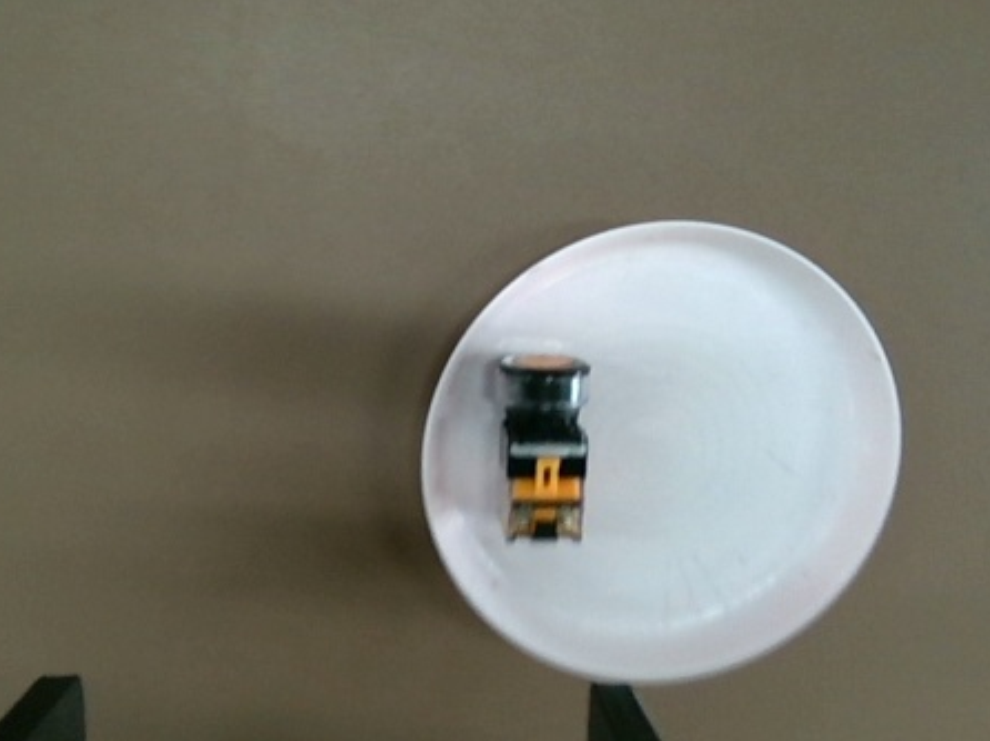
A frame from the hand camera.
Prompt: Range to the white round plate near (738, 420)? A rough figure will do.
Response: around 0.34 m

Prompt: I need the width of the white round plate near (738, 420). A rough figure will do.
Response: around 0.18 m

